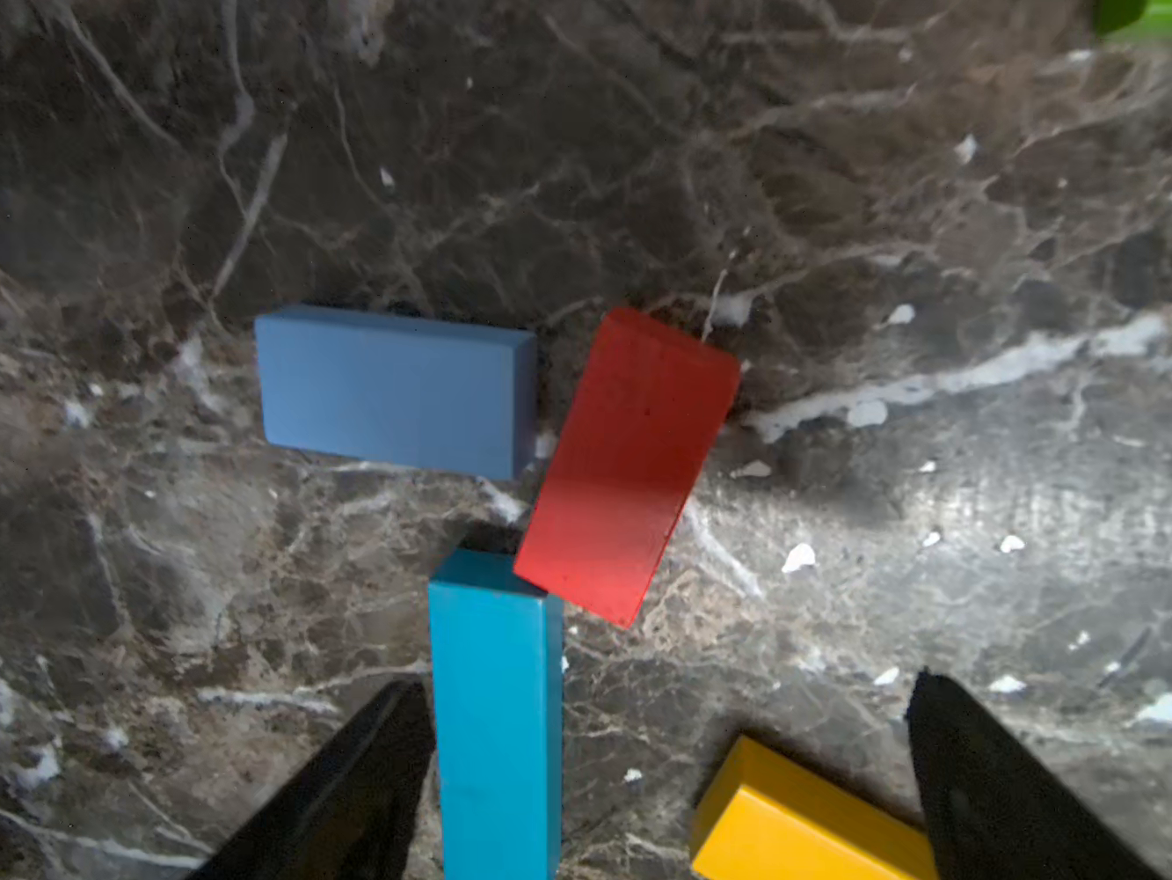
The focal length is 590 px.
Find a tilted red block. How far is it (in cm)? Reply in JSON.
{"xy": [629, 463], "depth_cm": 12.3}
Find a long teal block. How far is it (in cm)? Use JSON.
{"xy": [498, 723], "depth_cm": 14.7}
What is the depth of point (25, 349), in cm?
16.0
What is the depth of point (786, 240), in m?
0.121
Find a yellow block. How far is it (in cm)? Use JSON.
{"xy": [812, 843], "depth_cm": 14.0}
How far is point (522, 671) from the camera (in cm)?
14.2
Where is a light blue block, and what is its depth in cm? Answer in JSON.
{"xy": [392, 392], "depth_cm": 12.8}
